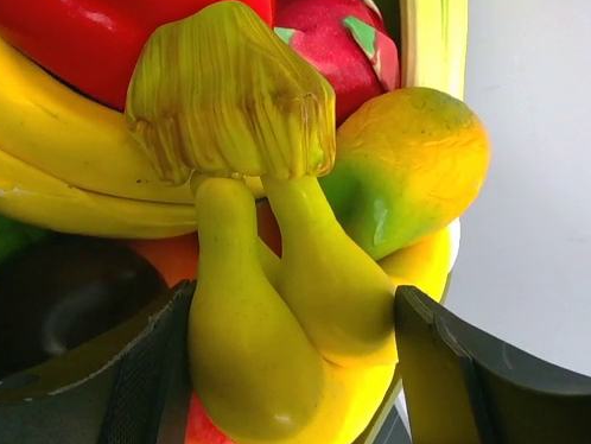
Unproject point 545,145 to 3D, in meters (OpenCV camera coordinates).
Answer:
(0.174, -0.053, 0.319)

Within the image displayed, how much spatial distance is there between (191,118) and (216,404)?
0.077 metres

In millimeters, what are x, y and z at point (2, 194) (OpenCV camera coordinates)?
(-86, -8, 138)

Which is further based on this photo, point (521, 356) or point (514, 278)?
point (514, 278)

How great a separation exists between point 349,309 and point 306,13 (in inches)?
5.31

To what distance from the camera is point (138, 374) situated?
8.9 cm

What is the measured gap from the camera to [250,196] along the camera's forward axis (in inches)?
5.30

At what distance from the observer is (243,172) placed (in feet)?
0.430

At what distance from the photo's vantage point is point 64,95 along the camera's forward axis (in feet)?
0.449

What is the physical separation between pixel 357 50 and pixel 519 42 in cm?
14.2

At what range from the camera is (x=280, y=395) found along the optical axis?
0.397 feet

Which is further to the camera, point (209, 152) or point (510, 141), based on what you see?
point (510, 141)

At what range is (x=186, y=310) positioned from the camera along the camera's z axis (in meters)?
0.126

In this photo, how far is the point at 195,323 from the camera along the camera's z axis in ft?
0.410

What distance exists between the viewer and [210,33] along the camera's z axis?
0.129 metres

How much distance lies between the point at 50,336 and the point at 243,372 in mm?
60

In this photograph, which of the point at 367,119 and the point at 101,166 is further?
the point at 367,119

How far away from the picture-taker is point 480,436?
0.075 metres

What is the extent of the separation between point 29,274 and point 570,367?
471mm

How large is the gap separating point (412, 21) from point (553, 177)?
0.562 feet

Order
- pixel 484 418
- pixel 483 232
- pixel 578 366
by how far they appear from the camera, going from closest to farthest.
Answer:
pixel 484 418 → pixel 483 232 → pixel 578 366

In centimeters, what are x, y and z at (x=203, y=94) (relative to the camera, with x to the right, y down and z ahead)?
(-2.4, -3.4, 12.5)

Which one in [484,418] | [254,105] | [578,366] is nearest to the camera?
[484,418]
